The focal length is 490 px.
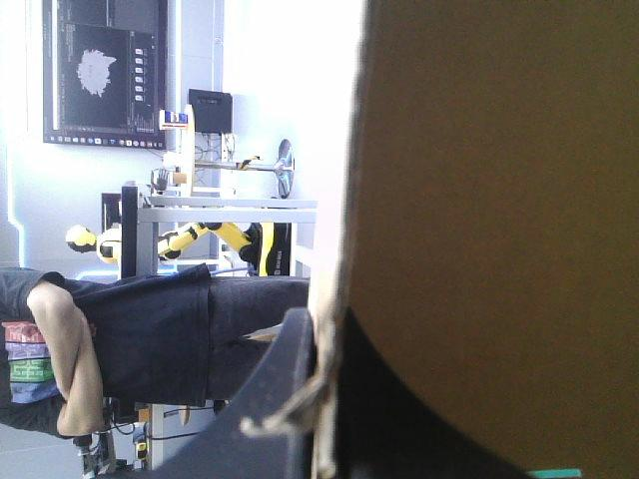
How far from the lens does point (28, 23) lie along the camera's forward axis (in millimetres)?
4234

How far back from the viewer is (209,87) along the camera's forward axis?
15.611 feet

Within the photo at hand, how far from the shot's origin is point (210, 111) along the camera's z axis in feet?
15.255

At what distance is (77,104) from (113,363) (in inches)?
151.54

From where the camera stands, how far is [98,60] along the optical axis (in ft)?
14.565

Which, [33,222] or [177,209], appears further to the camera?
[33,222]

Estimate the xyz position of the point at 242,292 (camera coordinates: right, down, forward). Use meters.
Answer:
(-0.197, 0.210, 1.325)

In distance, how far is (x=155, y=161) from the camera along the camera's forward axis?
4652 mm

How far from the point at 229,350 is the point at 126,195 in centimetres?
55.9

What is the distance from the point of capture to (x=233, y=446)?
66 mm

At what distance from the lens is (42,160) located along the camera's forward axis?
4340 mm

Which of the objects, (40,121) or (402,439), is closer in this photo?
(402,439)

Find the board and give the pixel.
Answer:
(500,200)

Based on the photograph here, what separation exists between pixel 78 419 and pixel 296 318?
4.032 ft

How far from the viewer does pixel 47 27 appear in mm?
4297

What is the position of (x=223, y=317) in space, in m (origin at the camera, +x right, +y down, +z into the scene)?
(-0.239, 0.267, 1.278)

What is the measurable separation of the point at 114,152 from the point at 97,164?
0.595 ft
